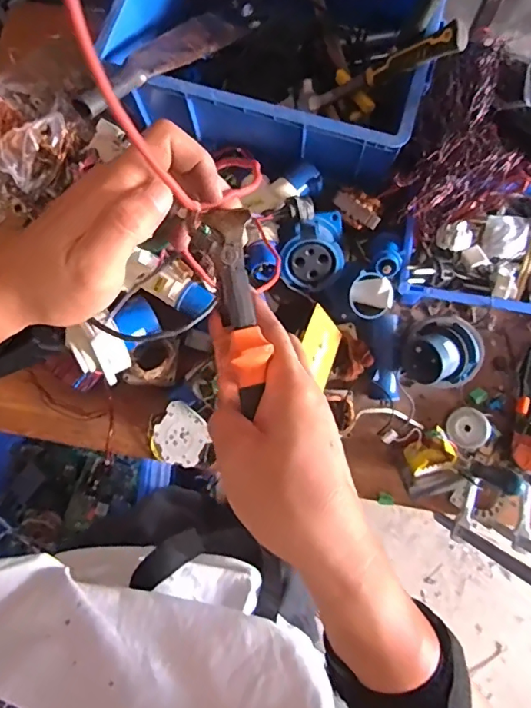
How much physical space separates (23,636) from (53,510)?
1006mm

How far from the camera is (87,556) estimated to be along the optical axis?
1.879 feet

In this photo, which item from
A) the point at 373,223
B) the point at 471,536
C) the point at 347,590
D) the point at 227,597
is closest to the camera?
the point at 347,590

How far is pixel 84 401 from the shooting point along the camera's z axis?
0.770 m

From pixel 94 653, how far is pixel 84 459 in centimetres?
102.2

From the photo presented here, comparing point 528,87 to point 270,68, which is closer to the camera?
point 528,87

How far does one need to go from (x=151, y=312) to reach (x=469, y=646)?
139.2 centimetres

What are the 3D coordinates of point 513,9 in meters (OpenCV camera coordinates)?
(0.593, -0.822, 1.088)

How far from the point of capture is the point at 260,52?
831 millimetres

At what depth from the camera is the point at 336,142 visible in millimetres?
742

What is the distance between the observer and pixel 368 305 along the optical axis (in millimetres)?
747

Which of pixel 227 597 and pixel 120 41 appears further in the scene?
pixel 120 41

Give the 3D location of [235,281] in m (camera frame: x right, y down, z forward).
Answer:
(-0.016, -0.038, 0.255)

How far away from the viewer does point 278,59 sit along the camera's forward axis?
2.786 feet

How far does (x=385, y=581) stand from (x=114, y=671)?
21.9 centimetres

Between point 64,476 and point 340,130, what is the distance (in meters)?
1.092

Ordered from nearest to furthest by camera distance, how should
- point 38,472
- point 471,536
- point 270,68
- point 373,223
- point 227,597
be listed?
point 227,597
point 471,536
point 373,223
point 270,68
point 38,472

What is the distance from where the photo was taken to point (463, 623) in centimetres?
145.7

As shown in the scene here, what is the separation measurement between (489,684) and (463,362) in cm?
121.5

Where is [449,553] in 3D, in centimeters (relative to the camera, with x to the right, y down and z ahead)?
(53.4, 57.3, 147.5)

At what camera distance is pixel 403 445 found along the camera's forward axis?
78.1 centimetres

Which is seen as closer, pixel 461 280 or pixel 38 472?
pixel 461 280

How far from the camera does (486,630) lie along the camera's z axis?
4.856 feet
